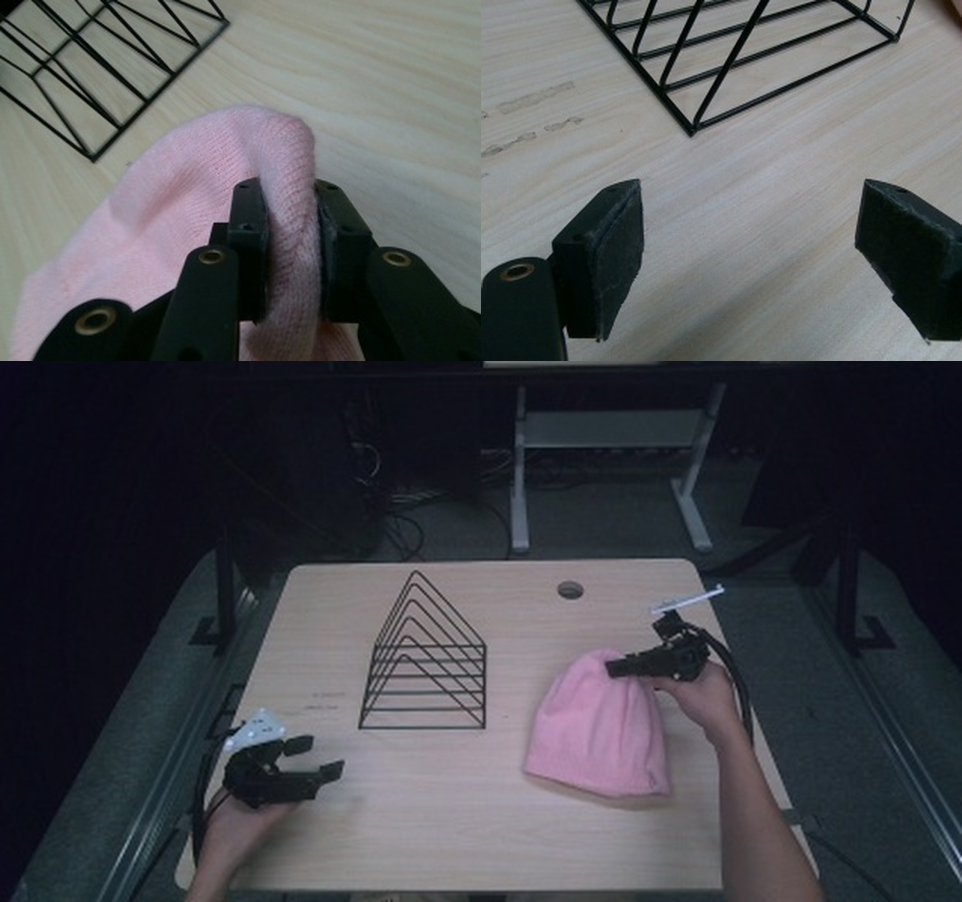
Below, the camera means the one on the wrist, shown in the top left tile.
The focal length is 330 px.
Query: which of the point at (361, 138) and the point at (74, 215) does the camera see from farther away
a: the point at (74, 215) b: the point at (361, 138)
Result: a
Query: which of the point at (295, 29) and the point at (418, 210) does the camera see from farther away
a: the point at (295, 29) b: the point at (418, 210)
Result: a
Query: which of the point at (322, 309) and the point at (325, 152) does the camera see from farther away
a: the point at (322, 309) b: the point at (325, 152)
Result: b
